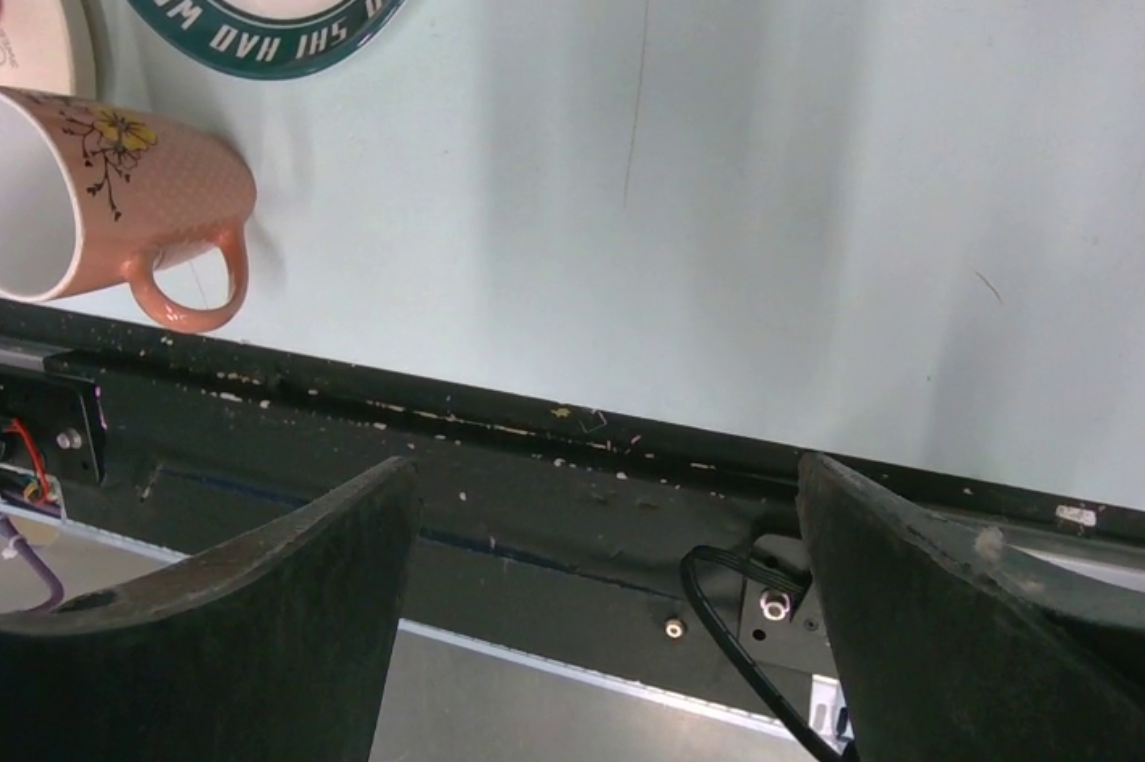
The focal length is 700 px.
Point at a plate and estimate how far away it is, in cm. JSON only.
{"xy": [259, 39], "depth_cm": 31.1}
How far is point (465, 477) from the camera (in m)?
0.36
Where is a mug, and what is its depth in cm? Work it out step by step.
Location: (88, 192)
Edges: (67, 296), (105, 104)
Size in pixels = √((105 − 67)² + (296 − 104)²) = 196 px
Actual size ≈ 8.0 cm
Depth = focal length × actual size / size in pixels = 700 × 8.0 / 196 = 28.6 cm
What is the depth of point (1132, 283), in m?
0.25
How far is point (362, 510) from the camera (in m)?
0.12
